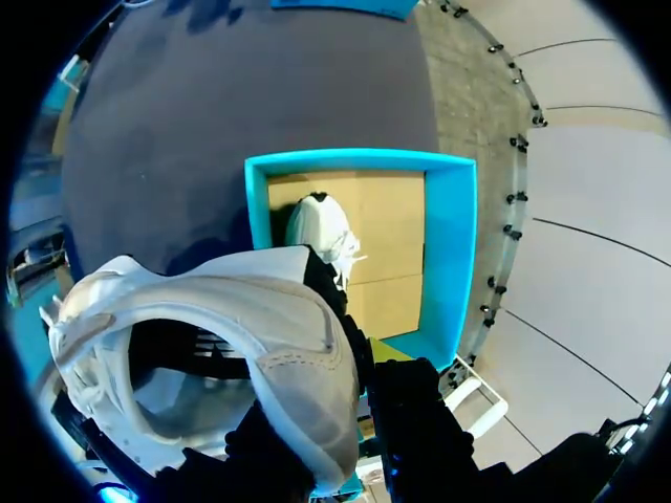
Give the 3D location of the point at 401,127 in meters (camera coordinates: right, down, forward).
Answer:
(0.095, -0.246, 0.357)

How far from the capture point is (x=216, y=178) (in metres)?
0.302

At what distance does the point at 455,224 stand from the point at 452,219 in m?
0.011

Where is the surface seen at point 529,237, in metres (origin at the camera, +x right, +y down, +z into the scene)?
(1.494, -0.170, 1.392)

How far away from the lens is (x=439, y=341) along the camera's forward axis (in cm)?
40.5

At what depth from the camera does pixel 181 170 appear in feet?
0.908

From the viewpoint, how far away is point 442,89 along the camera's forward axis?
1071mm

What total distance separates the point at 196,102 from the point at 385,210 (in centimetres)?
41.2

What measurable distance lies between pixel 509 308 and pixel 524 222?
76.0 cm

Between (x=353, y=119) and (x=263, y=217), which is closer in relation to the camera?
(x=263, y=217)

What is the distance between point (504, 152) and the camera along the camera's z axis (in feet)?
4.398

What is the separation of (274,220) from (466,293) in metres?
0.337

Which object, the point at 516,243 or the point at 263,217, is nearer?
the point at 263,217

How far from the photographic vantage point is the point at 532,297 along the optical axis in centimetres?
131.5

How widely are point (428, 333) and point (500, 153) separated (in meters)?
1.690

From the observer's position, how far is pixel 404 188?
1.263 ft

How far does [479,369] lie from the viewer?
1.722 m

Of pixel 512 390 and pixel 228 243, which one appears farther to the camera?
pixel 512 390

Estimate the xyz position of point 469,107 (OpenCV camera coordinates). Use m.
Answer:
(0.856, -1.088, 1.154)

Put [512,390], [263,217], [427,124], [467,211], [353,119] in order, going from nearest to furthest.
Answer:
1. [263,217]
2. [467,211]
3. [353,119]
4. [427,124]
5. [512,390]

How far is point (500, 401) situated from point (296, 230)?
2004 millimetres

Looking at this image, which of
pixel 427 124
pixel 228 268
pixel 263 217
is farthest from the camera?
pixel 427 124

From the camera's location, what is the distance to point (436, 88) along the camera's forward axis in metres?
1.059
